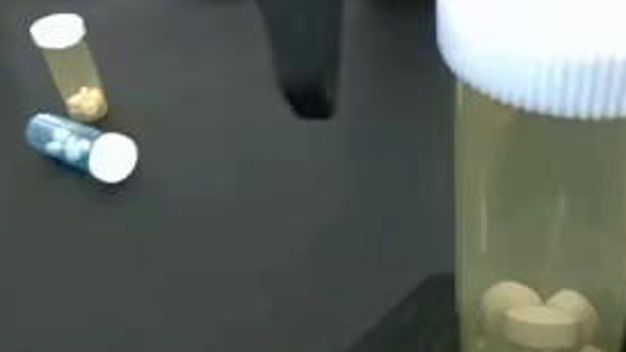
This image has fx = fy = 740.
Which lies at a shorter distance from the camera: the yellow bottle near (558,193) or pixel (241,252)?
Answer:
Closer: the yellow bottle near (558,193)
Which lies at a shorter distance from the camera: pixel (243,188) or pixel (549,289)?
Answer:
Closer: pixel (549,289)
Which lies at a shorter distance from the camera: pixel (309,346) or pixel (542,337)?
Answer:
Closer: pixel (542,337)
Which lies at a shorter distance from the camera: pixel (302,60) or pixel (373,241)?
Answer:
Closer: pixel (302,60)
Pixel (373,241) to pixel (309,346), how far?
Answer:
Best guess: 6.9 cm.
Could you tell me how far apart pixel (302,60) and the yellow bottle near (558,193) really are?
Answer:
roughly 2.9 cm
